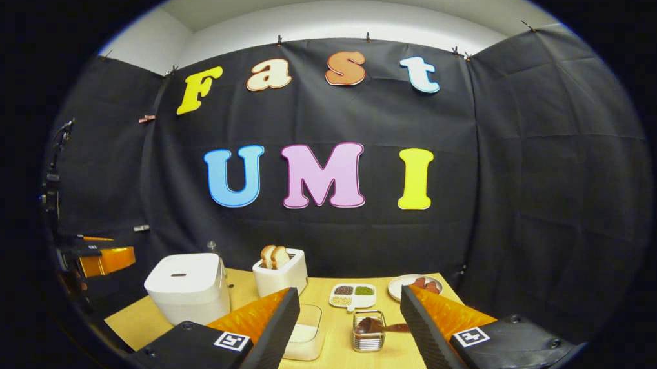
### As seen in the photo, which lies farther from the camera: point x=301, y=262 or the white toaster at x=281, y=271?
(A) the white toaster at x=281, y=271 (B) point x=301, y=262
B

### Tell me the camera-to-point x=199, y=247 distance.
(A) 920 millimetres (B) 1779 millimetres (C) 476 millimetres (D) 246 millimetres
A

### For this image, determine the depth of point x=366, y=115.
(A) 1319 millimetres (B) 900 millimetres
B

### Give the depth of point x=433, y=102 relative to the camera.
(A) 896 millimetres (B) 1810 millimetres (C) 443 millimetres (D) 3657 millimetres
A

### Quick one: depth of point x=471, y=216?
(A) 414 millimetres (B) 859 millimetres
B

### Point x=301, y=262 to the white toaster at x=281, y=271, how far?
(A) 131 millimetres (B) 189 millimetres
A

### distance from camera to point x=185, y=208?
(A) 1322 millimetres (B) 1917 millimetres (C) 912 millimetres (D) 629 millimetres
C

